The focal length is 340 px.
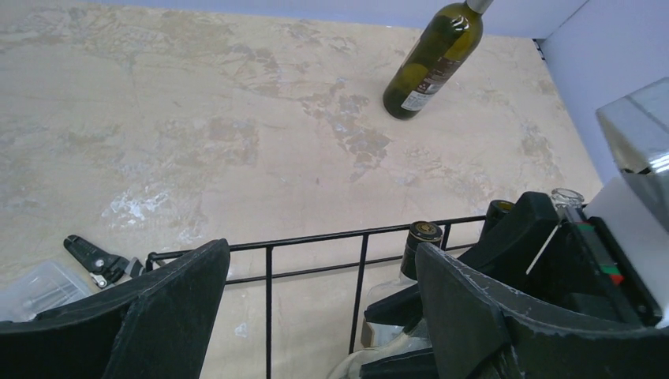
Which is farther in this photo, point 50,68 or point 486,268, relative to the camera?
point 50,68

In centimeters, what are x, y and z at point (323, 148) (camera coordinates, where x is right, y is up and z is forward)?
(-2.4, 7.0, 55.4)

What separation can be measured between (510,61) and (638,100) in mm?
782

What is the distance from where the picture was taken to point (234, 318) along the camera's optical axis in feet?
1.402

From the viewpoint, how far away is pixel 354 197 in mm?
538

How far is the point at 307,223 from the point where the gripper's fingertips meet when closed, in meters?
0.355

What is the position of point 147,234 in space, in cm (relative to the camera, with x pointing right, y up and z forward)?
(-24.4, -5.5, 43.1)

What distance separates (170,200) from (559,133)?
78.2 cm

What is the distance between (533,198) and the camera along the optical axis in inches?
6.36

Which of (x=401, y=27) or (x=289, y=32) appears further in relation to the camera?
(x=401, y=27)

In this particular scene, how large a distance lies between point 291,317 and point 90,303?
395 millimetres

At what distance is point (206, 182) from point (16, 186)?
21.5 centimetres

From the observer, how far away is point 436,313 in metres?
0.119

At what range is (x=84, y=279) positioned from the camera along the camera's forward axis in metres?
0.389

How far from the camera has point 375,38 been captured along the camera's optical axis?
681 mm

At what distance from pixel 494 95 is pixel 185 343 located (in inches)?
30.32

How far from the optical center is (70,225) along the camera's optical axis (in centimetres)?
40.9

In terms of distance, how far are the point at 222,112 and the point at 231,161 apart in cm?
8.4

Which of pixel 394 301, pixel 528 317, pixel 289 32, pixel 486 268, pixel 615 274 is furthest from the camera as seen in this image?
pixel 289 32

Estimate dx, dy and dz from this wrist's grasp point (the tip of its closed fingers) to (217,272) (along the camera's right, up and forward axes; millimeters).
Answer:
(-40, -7, -17)

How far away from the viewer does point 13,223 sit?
0.393m

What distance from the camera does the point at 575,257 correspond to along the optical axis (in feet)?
0.466

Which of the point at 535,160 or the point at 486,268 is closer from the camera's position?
the point at 486,268

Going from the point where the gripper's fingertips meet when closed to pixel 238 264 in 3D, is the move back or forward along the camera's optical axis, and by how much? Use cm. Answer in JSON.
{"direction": "forward", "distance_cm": 30.3}

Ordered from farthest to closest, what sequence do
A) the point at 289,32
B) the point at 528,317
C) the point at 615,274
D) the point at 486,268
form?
the point at 289,32
the point at 486,268
the point at 615,274
the point at 528,317

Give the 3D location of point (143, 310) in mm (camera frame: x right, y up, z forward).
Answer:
(-46, -28, 80)

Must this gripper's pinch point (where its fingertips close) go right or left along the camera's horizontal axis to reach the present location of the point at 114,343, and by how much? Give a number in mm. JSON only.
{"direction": "left", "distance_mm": 39}
